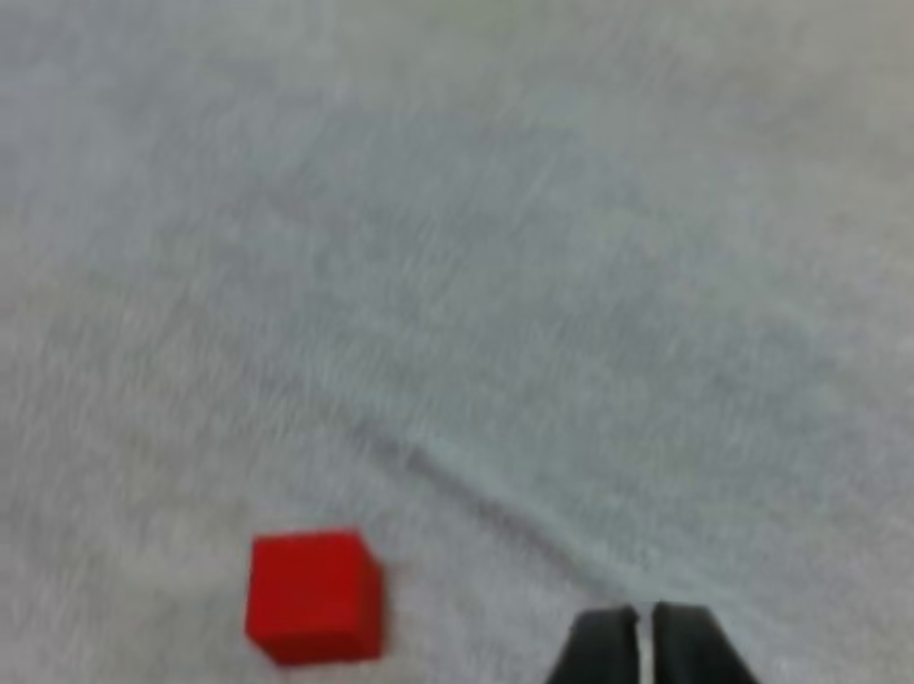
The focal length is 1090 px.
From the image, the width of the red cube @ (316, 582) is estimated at 4.9 cm.
